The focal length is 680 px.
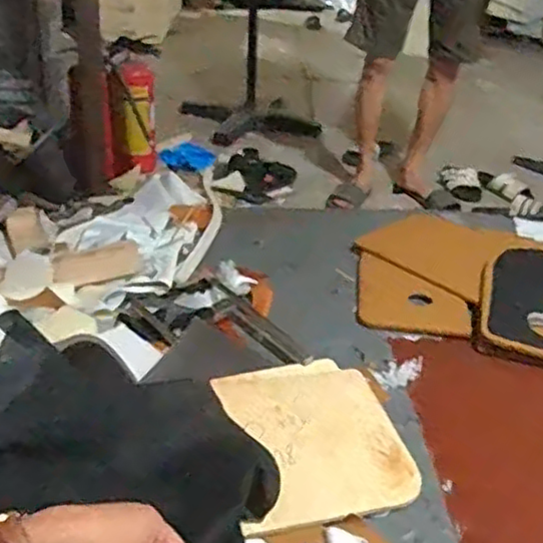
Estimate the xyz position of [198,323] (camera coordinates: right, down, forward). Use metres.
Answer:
(-0.143, 0.102, 1.354)

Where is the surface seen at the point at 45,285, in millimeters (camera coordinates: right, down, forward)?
(-461, 27, 1407)

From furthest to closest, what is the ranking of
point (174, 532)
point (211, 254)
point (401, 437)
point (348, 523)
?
point (211, 254)
point (401, 437)
point (348, 523)
point (174, 532)

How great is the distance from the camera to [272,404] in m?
1.21

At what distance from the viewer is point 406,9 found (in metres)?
1.94

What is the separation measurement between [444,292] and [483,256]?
0.18m

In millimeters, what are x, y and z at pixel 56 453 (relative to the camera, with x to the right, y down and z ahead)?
(-278, 236, 896)

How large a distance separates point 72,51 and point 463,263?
1265 mm

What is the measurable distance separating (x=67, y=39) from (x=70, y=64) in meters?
0.07

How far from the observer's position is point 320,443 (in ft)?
3.79

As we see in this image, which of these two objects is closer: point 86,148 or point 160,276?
point 160,276

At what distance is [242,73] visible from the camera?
2.81 m

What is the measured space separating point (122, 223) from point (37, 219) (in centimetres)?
30.9

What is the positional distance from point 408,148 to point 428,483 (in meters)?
1.35

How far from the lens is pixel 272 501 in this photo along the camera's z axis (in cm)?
100.8

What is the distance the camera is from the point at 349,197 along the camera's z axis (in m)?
2.12

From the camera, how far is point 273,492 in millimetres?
1012

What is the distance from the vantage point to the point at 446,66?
81.59 inches

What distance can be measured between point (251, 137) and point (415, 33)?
0.77 m

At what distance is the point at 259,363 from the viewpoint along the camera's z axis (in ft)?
4.28

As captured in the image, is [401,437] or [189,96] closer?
[401,437]

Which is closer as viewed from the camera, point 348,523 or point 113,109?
point 348,523

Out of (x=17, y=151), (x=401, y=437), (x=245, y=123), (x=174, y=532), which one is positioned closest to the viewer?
(x=174, y=532)
